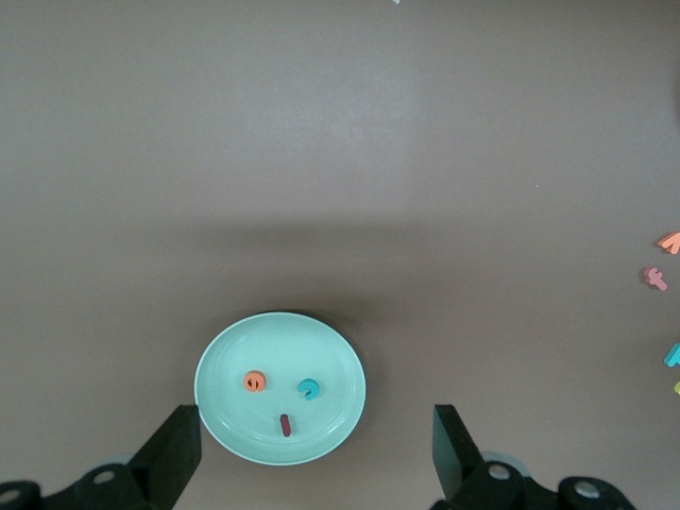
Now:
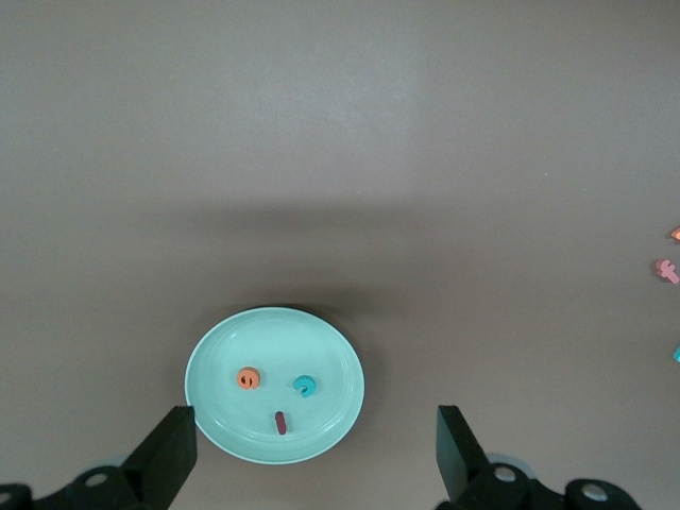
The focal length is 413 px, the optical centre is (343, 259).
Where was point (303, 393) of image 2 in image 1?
[307, 396]
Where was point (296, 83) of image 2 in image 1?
[302, 102]
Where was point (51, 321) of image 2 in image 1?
[68, 326]
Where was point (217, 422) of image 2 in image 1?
[224, 424]
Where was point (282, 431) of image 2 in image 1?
[286, 433]
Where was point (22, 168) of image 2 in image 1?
[46, 181]
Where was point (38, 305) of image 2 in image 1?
[57, 311]
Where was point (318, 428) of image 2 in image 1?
[321, 430]
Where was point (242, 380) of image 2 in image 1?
[249, 383]
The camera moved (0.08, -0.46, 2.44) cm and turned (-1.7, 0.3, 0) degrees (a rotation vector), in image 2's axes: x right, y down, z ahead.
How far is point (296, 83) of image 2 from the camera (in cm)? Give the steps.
Same point in image 1: (302, 102)
Lens distortion: small
Without the rotation = (302, 102) rotated by (1.7, -0.3, 0) degrees = (299, 88)
Shift in y = 88 - 83 = 5 px, too small to triangulate
Depth by eye ≈ 40.2 cm
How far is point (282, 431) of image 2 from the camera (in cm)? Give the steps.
Same point in image 1: (286, 433)
Lens distortion: small
Without the rotation = (286, 433) rotated by (1.7, -0.3, 0) degrees = (284, 419)
Shift in y = 419 - 431 = -12 px
Pixels from centre = 419 - 259 = 160 px
Depth = (focal length × move down - pixels from centre × move ahead) / shift = (413 × (-0.46) - 160 × 2.44) / (-12) = (-189.98 - 390.4) / (-12) = -580.38 / (-12) = 48.4 cm
